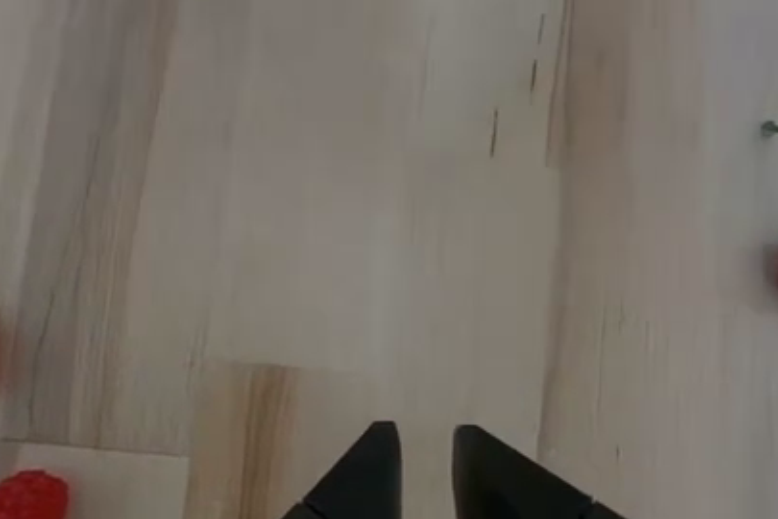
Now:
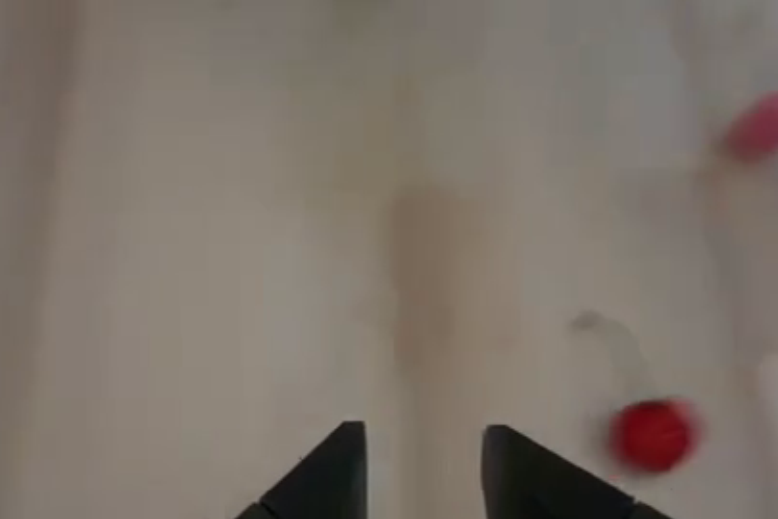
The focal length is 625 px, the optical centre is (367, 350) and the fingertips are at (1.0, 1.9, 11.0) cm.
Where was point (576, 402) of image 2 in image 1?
[748, 224]
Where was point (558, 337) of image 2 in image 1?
[736, 145]
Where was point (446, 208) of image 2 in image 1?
out of view
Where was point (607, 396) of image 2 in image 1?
out of view
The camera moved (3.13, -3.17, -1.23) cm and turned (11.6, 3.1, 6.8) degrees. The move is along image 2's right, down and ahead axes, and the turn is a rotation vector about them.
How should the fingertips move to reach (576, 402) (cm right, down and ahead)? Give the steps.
In image 1: (748, 224)
Lens distortion: small
Without the rotation = (748, 224) rotated by (-11.6, -3.1, -6.8) degrees = (685, 314)
Disparity in x = 685 - 576 = 109 px
Pixels from centre = 685 - 367 = 318 px
Depth = (focal length · move right - pixels from centre · move ahead) / disparity = (625 · 3.13 - 318 · (-1.23)) / 109 = (1956.25 - (-391.14)) / 109 = 2347.39 / 109 = 21.5 cm
Right of the camera = (x - centre x) · depth / focal length = (576 - 367) · 21.5 / 625 = 7.2 cm
Down from the camera = (y - centre y) · depth / focal length = (402 - 350) · 21.5 / 625 = 1.8 cm
Offset = (right, down, depth) - fingertips = (7.2, 1.8, 21.5) - (1.0, 1.9, 11.0) = (6.2, -0.1, 10.5) cm
Between the fingers? no
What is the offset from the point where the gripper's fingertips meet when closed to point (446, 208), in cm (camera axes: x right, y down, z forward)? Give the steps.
In image 1: out of view, so can't triangulate
Estimated depth ≈ 22.6 cm
Right of the camera = (x - centre x) · depth / focal length = (446 - 367) · 22.6 / 625 = 2.9 cm
Down from the camera = (y - centre y) · depth / focal length = (208 - 350) · 22.6 / 625 = -5.1 cm
Offset = (right, down, depth) - fingertips = (2.9, -5.1, 22.6) - (1.0, 1.9, 11.0) = (1.9, -7.0, 11.6) cm
Between the fingers? no
